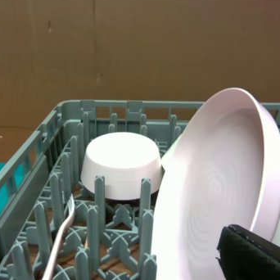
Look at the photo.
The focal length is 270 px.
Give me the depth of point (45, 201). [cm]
Approx. 37.0cm
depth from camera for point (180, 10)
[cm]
Approx. 52.3cm
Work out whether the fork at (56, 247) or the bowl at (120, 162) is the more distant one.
The bowl
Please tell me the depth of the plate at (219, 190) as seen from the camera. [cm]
Approx. 25.8cm
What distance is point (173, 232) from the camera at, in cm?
Approx. 29.8cm
